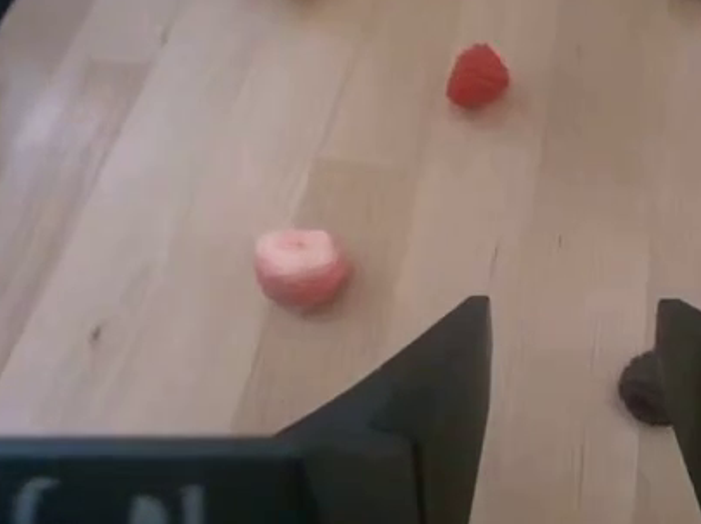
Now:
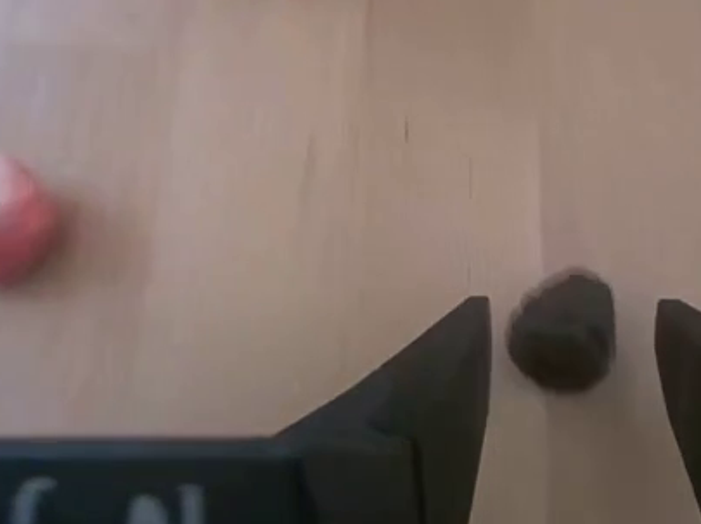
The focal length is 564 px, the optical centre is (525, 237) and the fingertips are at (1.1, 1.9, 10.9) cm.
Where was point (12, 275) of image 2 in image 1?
[316, 307]
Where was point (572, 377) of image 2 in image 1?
[660, 415]
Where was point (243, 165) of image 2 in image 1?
[454, 251]
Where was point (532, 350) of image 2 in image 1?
[635, 394]
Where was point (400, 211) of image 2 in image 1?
[552, 291]
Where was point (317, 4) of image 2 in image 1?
[507, 149]
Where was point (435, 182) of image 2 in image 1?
[576, 274]
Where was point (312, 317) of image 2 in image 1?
[489, 357]
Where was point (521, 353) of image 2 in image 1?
[629, 394]
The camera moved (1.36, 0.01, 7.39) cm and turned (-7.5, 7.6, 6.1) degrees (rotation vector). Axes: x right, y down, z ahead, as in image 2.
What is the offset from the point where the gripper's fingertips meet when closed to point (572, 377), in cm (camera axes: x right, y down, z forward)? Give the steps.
In image 1: (660, 415)
Lens distortion: small
Corrected for the turn = (660, 415) rotated by (7.5, -7.6, -6.1) degrees = (593, 323)
Parallax in y = 323 - 377 = -54 px
Pixels from centre = 323 - 237 = 86 px
Depth = (focal length * move down - pixels from centre * move ahead) / parallax = (564 * 0.01 - 86 * 7.39) / (-54) = (5.64 - 635.54) / (-54) = -629.9 / (-54) = 11.7 cm
Right of the camera = (x - centre x) * depth / focal length = (572 - 525) * 11.7 / 564 = 1.0 cm
Down from the camera = (y - centre y) * depth / focal length = (377 - 237) * 11.7 / 564 = 2.9 cm
From the fingertips = (right, down, depth) - fingertips = (1.0, 2.9, 11.7) - (1.1, 1.9, 10.9) = (-0.1, 1.0, 0.8) cm
Would closing now pinch that exact spot? maybe
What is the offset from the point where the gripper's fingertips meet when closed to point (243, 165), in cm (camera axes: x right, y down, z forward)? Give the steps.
In image 1: (454, 251)
Lens distortion: small
Corrected for the turn = (454, 251) rotated by (7.5, -7.6, -6.1) degrees = (374, 188)
Parallax in x = 374 - 243 = 131 px
Pixels from centre = 374 - 525 = -151 px
Depth = (focal length * move right - pixels from centre * move ahead) / parallax = (564 * 1.36 - (-151) * 7.39) / 131 = (767.04 - (-1115.89)) / 131 = 1882.93 / 131 = 14.4 cm
Right of the camera = (x - centre x) * depth / focal length = (243 - 525) * 14.4 / 564 = -7.2 cm
Down from the camera = (y - centre y) * depth / focal length = (165 - 237) * 14.4 / 564 = -1.8 cm
From the fingertips = (right, down, depth) - fingertips = (-7.2, -1.8, 14.4) - (1.1, 1.9, 10.9) = (-8.3, -3.7, 3.5) cm
Would closing now pinch that exact spot? no
